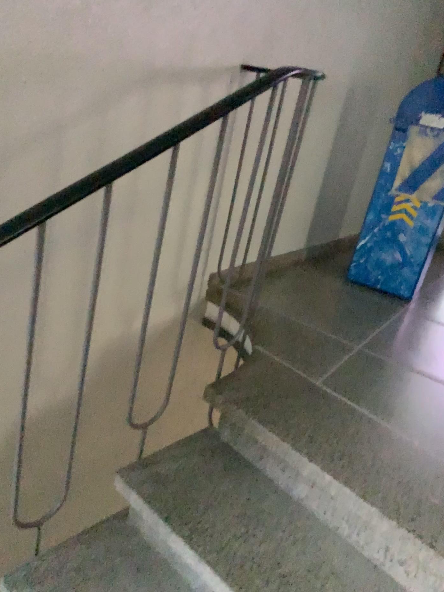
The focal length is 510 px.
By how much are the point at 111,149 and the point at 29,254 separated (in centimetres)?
40

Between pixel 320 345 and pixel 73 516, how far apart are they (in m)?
1.20

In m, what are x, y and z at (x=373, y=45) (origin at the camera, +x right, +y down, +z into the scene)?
(0.84, -1.40, 2.83)

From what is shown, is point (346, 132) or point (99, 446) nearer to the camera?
point (99, 446)

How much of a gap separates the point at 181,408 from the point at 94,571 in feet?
4.10

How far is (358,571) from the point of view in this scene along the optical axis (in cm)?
120

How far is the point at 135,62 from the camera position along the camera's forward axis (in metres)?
1.47

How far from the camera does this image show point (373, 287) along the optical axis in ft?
8.91

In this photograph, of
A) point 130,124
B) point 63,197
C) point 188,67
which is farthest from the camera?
point 188,67

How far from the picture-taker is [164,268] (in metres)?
2.03

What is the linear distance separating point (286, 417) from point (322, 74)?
1539mm

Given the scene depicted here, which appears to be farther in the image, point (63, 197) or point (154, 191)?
point (154, 191)

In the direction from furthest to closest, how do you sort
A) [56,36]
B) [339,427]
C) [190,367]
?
[190,367] > [339,427] > [56,36]

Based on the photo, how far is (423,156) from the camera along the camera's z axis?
8.17ft

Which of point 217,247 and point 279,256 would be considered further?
point 279,256

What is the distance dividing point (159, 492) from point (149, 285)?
53cm

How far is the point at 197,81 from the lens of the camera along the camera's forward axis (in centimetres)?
172

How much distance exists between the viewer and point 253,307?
180cm

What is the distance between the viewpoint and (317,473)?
1.30 meters

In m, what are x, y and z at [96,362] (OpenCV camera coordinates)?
(-0.45, 0.24, 1.85)

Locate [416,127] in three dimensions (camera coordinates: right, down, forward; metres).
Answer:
(0.94, -0.82, 2.46)

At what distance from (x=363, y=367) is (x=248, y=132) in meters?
1.03

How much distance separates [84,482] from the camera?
80.3 inches
